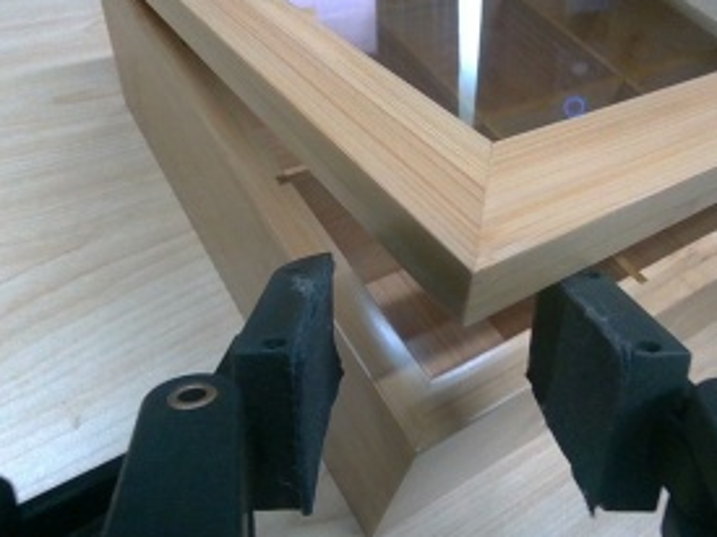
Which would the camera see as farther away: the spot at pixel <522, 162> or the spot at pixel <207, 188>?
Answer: the spot at pixel <207, 188>
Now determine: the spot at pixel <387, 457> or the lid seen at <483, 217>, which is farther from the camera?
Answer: the spot at pixel <387, 457>
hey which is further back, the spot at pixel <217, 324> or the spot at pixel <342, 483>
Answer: the spot at pixel <217, 324>
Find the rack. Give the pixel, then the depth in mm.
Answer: not in view
